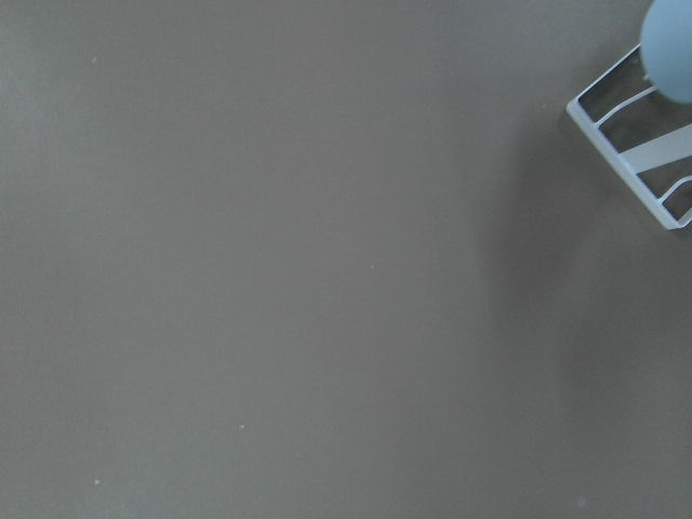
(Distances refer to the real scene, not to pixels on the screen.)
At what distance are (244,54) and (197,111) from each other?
0.058 m

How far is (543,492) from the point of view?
38.2 centimetres

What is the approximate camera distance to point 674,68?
310 millimetres

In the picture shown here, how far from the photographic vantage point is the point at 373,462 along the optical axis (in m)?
0.374

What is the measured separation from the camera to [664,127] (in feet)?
1.336

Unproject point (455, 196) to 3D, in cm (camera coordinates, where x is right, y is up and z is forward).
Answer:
(8.5, 5.2, 39.2)

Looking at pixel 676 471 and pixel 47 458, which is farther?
pixel 676 471

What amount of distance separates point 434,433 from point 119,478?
0.760 feet

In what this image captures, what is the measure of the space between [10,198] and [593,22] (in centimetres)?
47.4

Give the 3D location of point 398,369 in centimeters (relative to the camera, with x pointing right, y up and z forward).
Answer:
(3.9, -8.1, 38.0)

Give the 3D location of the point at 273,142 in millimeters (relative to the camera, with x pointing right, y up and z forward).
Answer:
(-56, 92, 385)

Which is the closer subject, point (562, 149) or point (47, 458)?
point (47, 458)

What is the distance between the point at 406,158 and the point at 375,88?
0.197ft

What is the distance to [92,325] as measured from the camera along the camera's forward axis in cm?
36.7

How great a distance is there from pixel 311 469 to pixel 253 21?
344 mm

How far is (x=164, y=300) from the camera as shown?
37.2cm

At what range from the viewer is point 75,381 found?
36.4cm

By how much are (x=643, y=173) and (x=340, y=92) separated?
250mm

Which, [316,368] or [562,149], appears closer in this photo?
[316,368]

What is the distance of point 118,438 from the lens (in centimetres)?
36.3

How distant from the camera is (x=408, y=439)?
1.238ft
